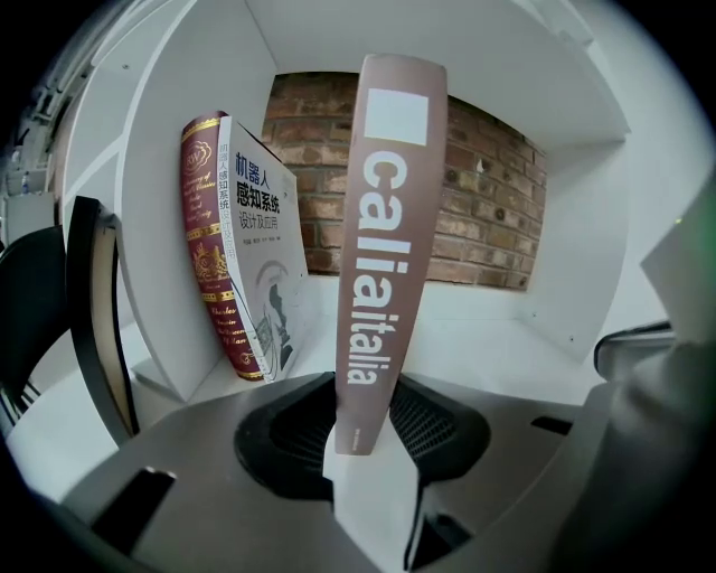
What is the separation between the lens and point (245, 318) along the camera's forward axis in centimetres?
12.8

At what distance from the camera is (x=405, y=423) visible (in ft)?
0.25

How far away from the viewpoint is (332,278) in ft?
1.06

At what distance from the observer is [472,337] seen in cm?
29.8

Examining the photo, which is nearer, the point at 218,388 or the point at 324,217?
the point at 218,388

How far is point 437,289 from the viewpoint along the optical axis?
34.3 cm

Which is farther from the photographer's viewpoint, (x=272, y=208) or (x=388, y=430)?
(x=272, y=208)

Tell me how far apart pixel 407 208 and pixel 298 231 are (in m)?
0.26

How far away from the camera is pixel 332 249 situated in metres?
0.37

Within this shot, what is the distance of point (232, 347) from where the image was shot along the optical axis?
14.8cm

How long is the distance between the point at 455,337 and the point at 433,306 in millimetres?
84

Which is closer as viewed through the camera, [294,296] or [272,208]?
[272,208]

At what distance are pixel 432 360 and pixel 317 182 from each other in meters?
0.40

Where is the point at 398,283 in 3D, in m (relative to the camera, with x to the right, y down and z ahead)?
(0.014, -0.002, 0.058)

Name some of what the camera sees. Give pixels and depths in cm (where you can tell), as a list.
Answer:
- dark-edged flat panel (95, 326)
- brick back wall (483, 185): 33.4 cm
- red-spined book (204, 252): 11.5 cm

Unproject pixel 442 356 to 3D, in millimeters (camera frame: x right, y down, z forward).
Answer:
(133, 110, 244)

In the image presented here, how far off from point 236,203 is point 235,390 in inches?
7.63

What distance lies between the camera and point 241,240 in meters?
0.12
